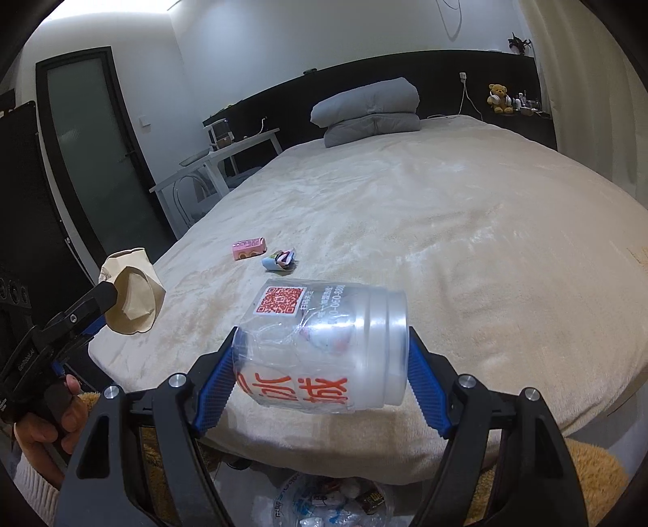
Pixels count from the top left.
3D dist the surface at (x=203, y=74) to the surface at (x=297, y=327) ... 260.4 centimetres
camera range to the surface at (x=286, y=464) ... 23.9 centimetres
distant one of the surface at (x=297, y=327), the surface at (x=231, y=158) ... The surface at (x=231, y=158)
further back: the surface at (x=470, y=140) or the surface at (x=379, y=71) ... The surface at (x=379, y=71)
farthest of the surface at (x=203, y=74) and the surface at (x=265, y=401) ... The surface at (x=203, y=74)
